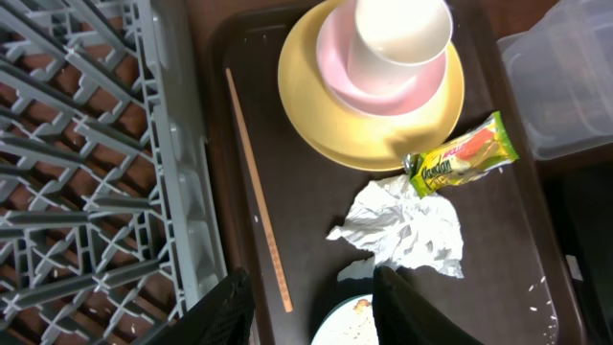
Relative to the green-and-orange snack wrapper, is steering to the right a move away from or toward it?
(a) toward (b) away from
a
Which way should the wrist camera pan, right or left, to bring the cup to the middle of the image?
(a) left (b) right
b
Drag the green-and-orange snack wrapper horizontally toward the nearest side edge of the frame. Which of its sides is at the front, left or right?
(a) right (b) left
a
